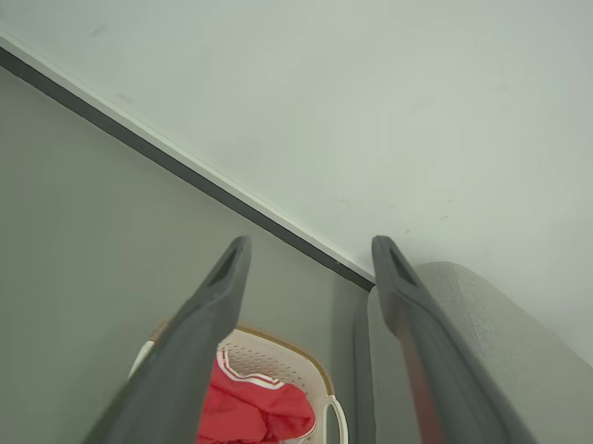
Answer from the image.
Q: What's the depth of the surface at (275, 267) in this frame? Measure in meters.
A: 0.757 meters
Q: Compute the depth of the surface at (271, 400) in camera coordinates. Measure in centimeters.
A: 43.0 centimeters
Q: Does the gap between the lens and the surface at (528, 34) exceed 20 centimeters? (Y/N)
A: Y
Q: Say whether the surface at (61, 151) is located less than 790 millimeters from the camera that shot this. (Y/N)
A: Y
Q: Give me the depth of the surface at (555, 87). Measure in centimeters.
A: 52.5 centimeters
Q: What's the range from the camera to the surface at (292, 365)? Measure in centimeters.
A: 49.7 centimeters
